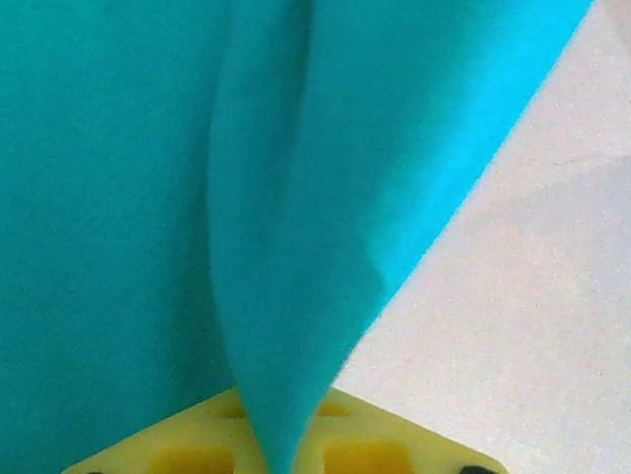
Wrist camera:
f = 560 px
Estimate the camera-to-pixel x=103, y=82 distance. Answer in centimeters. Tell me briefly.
12.7 centimetres, roughly.

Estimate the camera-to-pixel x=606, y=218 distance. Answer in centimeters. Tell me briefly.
26.1 centimetres, roughly.

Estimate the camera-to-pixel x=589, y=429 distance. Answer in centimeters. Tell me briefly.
20.8 centimetres, roughly.

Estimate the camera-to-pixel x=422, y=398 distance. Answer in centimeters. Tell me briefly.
16.5 centimetres, roughly.

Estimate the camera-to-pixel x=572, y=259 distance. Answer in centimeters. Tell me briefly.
23.4 centimetres, roughly.

